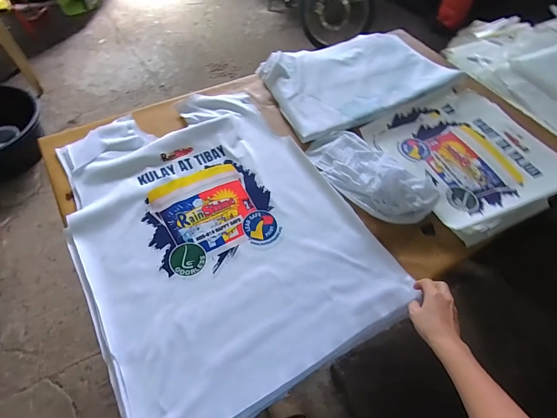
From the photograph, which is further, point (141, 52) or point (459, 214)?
point (141, 52)

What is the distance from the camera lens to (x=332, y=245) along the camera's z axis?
2.216 ft

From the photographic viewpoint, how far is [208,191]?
28.57 inches

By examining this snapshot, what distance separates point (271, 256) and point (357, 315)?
198 millimetres

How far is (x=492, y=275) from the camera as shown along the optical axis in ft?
4.362

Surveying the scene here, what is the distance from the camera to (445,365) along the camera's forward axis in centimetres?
45.4

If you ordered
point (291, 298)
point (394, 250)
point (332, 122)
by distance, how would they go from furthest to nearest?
point (332, 122), point (394, 250), point (291, 298)

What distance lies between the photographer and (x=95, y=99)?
6.634 feet

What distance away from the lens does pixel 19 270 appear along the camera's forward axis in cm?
139.2

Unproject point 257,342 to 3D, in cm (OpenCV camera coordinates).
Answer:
(-3.6, 23.3, 55.4)

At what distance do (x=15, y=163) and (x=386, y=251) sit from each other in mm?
1813

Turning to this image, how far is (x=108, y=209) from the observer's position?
2.182ft

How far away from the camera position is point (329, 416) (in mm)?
1119

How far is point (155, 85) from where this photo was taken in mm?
2150

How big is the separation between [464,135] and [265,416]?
1.125m

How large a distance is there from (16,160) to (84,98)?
24.20 inches

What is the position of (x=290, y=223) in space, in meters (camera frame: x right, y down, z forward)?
(0.026, 0.032, 0.696)

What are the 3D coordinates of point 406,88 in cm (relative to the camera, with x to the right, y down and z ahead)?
(37.4, -35.4, 93.1)

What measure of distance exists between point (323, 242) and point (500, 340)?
1123 mm

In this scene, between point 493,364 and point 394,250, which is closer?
point 394,250

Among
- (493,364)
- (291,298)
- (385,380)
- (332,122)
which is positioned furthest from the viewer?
(493,364)

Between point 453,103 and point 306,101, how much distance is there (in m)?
0.427
